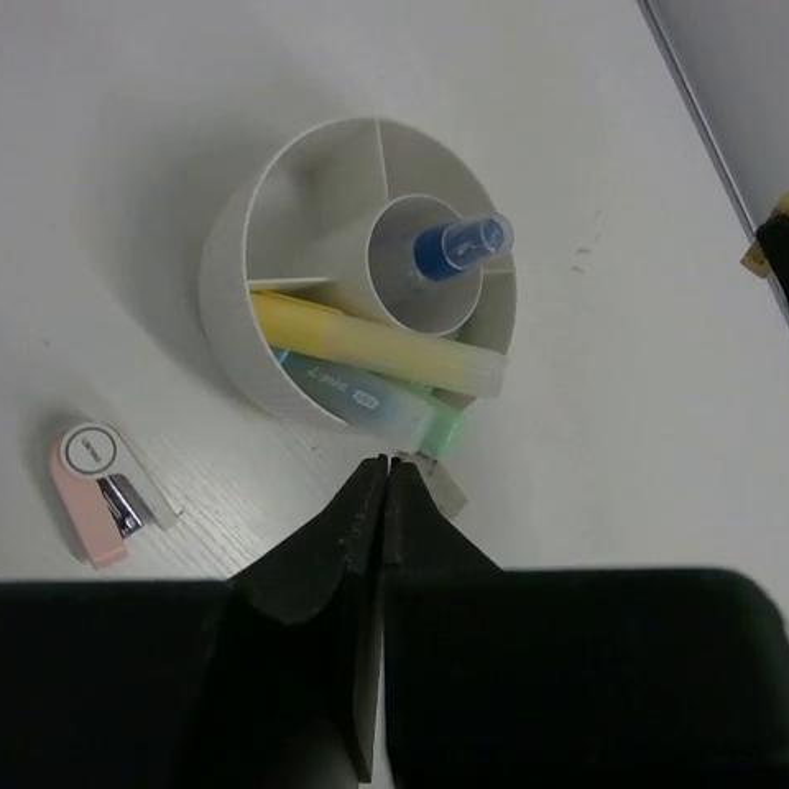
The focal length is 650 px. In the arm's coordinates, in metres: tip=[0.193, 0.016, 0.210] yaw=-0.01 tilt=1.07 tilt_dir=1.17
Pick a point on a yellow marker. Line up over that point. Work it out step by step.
Yellow marker: pixel (303, 327)
Spot straight below the gripper: (161, 459)
Error right in the image ≈ 0.032 m
Error up in the image ≈ 0.055 m
Image right, in the arm's axes = (cos(yaw), sin(yaw)) = (cos(-0.01), sin(-0.01)) = (1.000, -0.010)
Image up, in the arm's axes = (-sin(yaw), cos(yaw)) = (0.010, 1.000)
Move = error right * image right + error up * image up = 0.032 * (1.000, -0.010) + 0.055 * (0.010, 1.000) = (0.033, 0.055) m
Target = tip + move = (0.193, 0.016) + (0.033, 0.055) = (0.226, 0.071) m
Length of the move = sqrt(0.033^2 + 0.055^2) = 0.064 m
Lined up before the move (within 0.02 m)? 0.064 >= 0.02, so no
